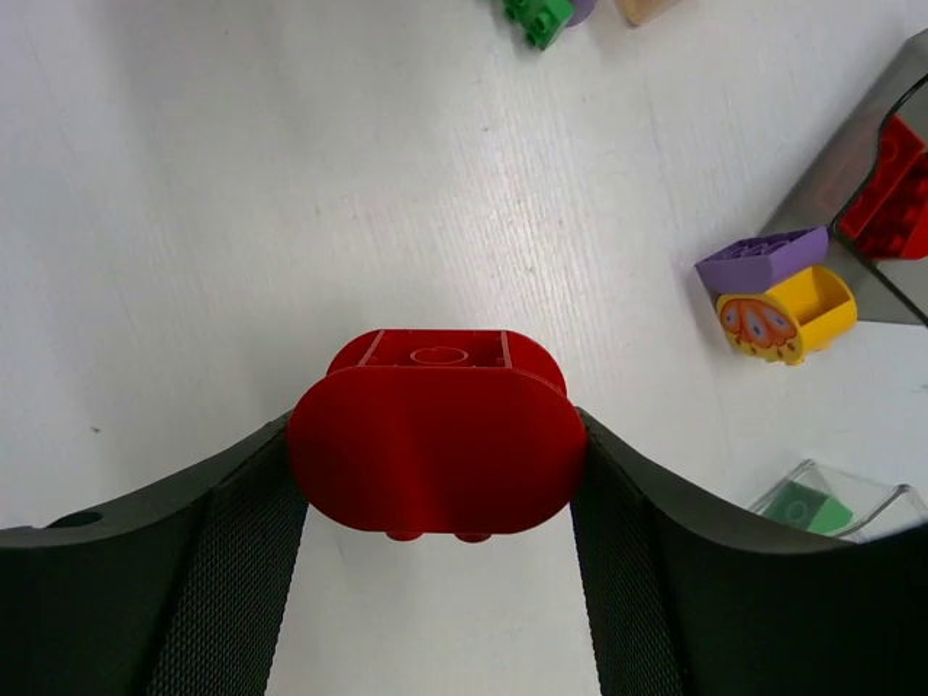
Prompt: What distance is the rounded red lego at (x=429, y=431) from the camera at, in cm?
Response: 11.5

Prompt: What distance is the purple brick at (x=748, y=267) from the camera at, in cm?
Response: 27.6

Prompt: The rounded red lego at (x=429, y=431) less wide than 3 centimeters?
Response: no

